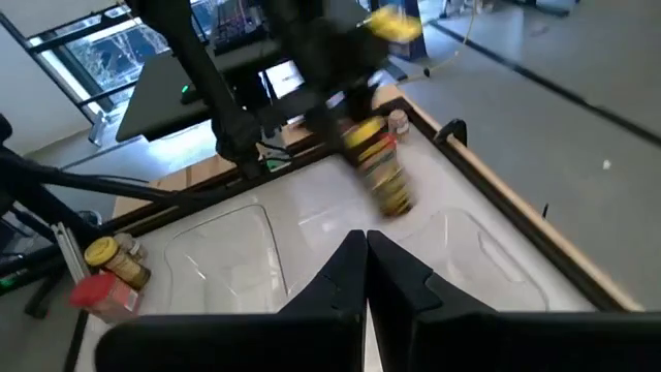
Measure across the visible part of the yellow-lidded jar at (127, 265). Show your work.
True size ≈ 11.2 cm
Opposite edges: (90, 245), (149, 277)
Apparent size = √((149 - 90)² + (277 - 245)²) = 67 px
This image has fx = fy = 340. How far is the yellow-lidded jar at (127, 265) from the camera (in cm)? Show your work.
Depth = focal length × true size / apparent size = 340 × 11.2 / 67 = 56.8 cm
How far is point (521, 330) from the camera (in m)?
0.034
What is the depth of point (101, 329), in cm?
57.2
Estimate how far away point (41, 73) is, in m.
2.758
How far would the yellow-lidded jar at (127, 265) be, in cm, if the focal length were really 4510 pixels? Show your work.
Depth = focal length × true size / apparent size = 4510 × 11.2 / 67 = 753.9 cm
